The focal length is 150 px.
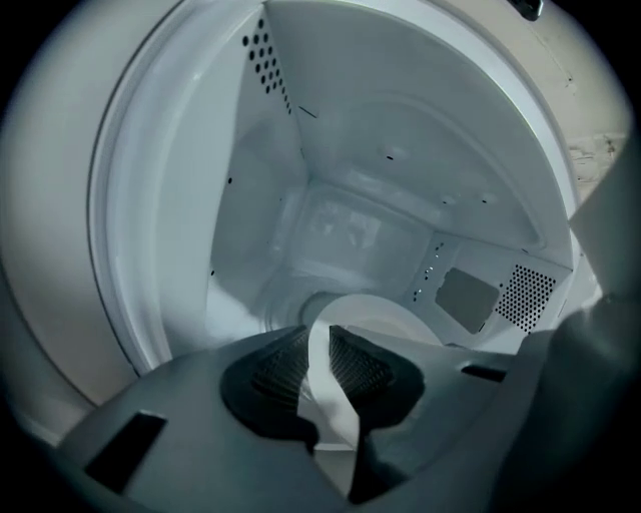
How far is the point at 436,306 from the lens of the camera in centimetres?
21.6

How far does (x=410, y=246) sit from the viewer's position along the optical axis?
0.922 feet

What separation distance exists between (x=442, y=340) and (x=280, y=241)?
0.998 feet

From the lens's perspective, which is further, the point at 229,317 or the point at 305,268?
the point at 305,268

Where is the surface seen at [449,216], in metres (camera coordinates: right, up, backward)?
(0.206, 0.057, -0.193)

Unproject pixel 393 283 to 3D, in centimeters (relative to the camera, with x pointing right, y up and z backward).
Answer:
(15.8, -6.5, -30.0)

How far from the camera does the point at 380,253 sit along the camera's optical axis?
28.8 centimetres

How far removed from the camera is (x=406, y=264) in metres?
0.290

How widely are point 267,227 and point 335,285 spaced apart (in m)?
0.167

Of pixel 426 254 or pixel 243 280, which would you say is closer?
pixel 243 280

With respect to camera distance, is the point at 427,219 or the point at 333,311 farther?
the point at 427,219

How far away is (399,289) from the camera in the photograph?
30.1cm

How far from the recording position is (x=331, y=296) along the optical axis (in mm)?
244

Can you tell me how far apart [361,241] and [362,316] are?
0.574 ft

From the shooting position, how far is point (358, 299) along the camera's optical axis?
138 mm

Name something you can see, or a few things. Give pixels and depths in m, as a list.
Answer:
- white plate (377, 311): 0.140 m

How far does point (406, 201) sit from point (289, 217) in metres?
0.194

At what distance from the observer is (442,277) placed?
0.740ft
